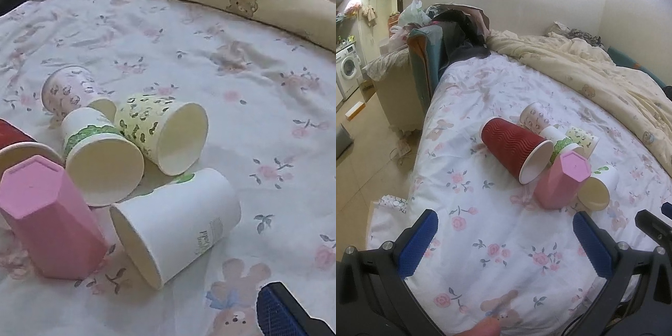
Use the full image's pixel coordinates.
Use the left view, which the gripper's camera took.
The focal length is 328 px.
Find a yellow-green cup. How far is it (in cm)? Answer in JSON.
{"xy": [162, 130], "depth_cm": 27.0}
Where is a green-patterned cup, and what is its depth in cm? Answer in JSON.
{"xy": [101, 154], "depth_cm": 27.0}
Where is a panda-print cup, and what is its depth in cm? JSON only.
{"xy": [69, 87], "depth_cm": 34.1}
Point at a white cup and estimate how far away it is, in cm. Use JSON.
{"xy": [178, 223], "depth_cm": 21.4}
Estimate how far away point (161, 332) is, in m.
0.22
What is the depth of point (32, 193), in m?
0.21
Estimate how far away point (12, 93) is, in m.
0.44
